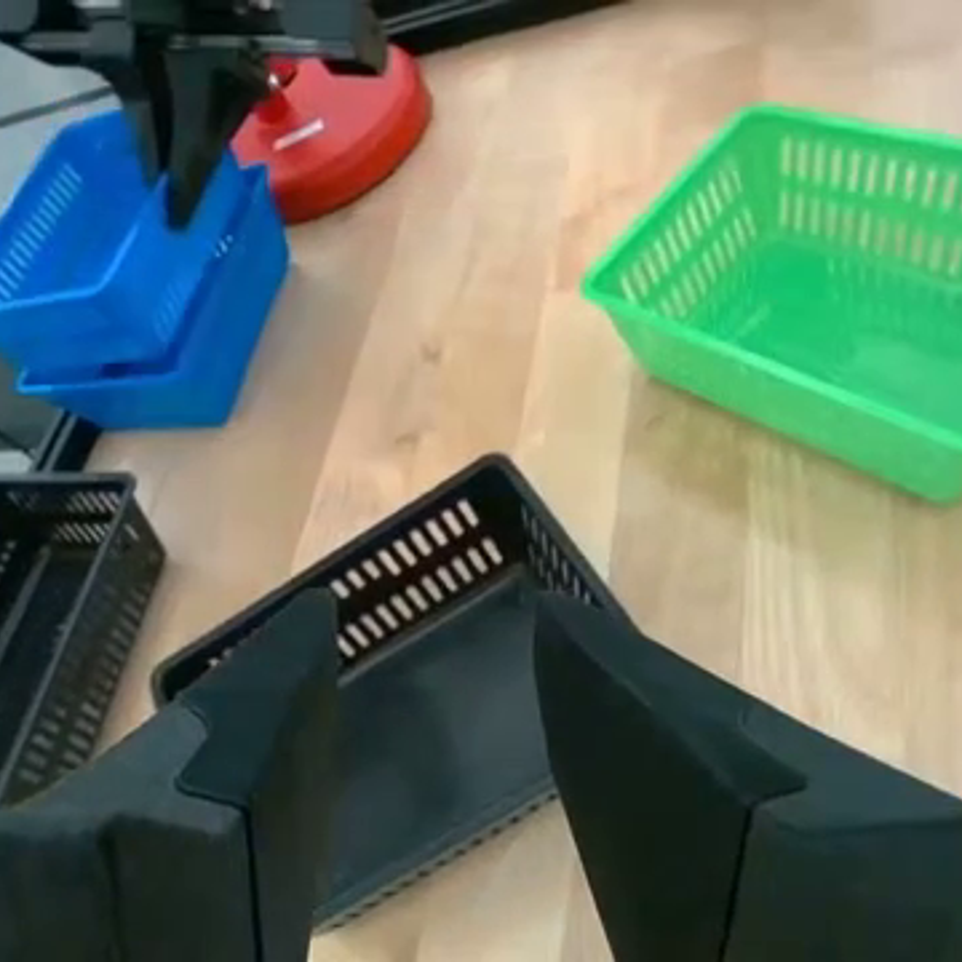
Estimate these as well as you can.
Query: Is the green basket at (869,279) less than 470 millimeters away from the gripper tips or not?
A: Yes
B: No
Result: A
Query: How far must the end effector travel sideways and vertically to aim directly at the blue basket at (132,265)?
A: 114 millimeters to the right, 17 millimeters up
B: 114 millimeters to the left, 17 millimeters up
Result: B
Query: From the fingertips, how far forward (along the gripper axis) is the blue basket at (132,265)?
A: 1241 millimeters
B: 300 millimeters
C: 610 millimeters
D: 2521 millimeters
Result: B
